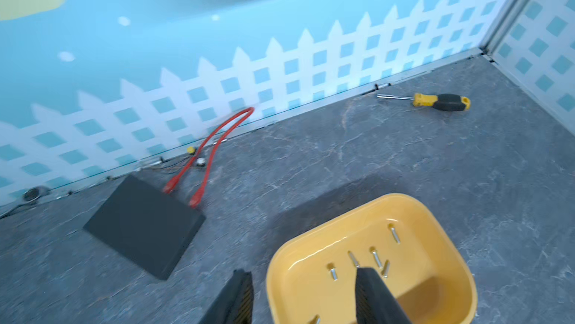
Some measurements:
Prompt: Is the gripper currently to the right of the storage box at x=453, y=260, so that it must move left?
Response: no

Prompt: i need the depth for the storage box at x=453, y=260
Response: 331 millimeters

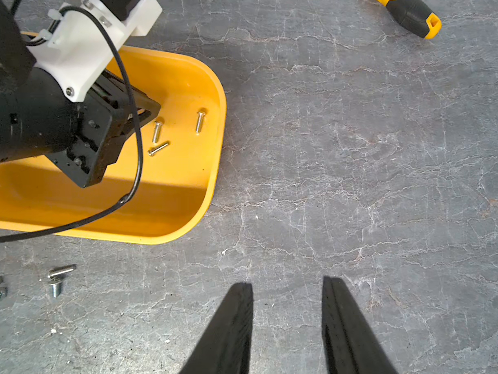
Prompt: Is the gripper currently to the right of the yellow-and-black screwdriver at x=407, y=6, so that it must move left?
Response: no

Prompt: i need the depth for the box at x=174, y=215
Response: 301 millimeters

